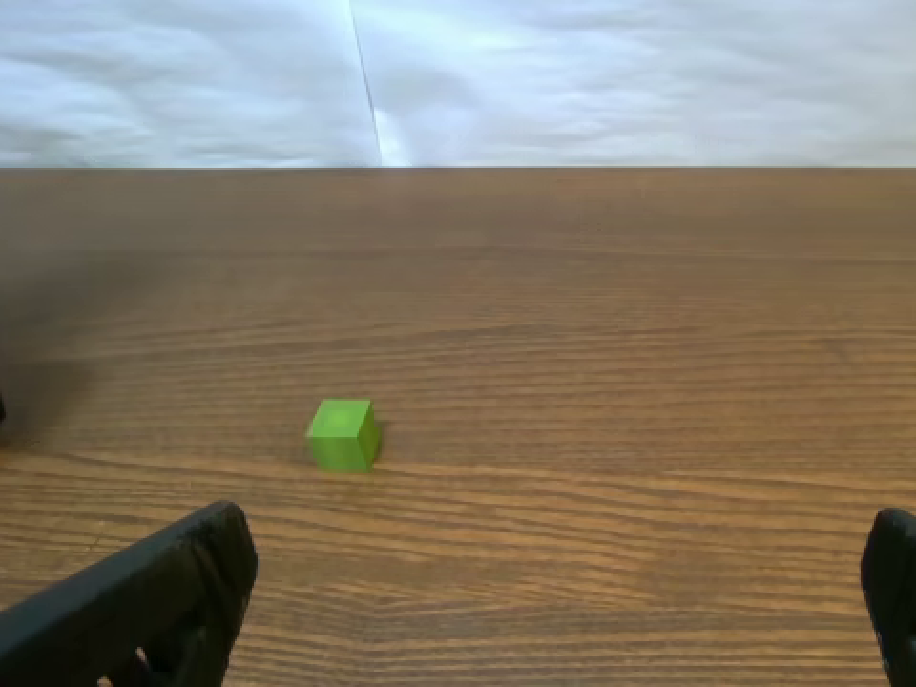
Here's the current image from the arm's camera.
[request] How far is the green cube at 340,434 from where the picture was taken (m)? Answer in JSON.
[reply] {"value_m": 0.315}
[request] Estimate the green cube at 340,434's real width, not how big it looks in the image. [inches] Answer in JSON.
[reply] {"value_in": 1.4}
